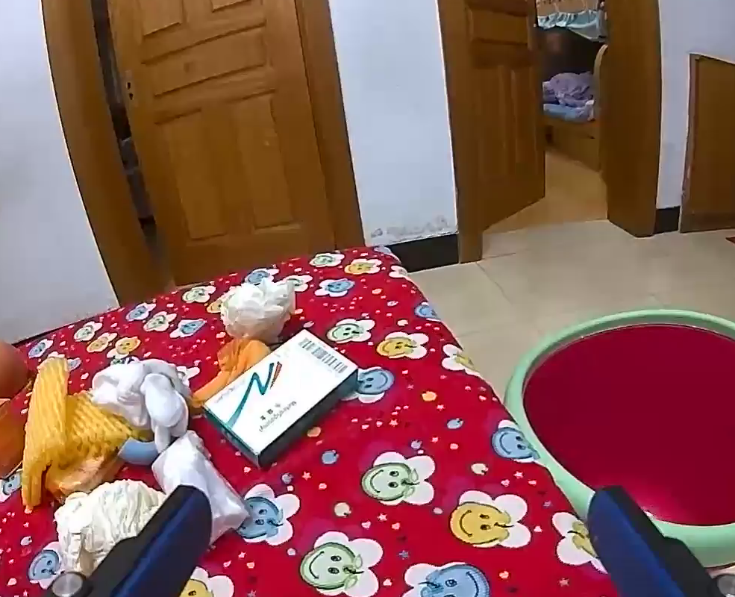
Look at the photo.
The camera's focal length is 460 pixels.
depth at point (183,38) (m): 1.49
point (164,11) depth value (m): 1.43
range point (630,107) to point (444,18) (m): 0.96
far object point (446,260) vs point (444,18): point (446,260)
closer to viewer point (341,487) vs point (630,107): point (341,487)
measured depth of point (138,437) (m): 0.26
